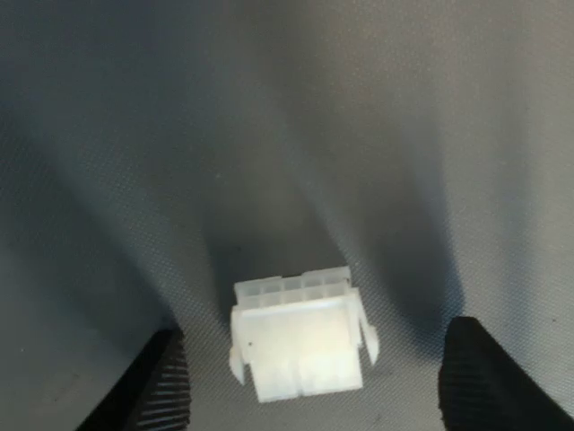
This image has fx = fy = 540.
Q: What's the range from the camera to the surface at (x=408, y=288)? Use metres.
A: 0.122
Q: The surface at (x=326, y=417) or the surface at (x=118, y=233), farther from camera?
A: surface at (x=326, y=417)
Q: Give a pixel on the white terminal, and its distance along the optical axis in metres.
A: (x=298, y=335), 0.112 m
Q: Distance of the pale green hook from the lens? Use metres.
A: Can't see any pale green hook
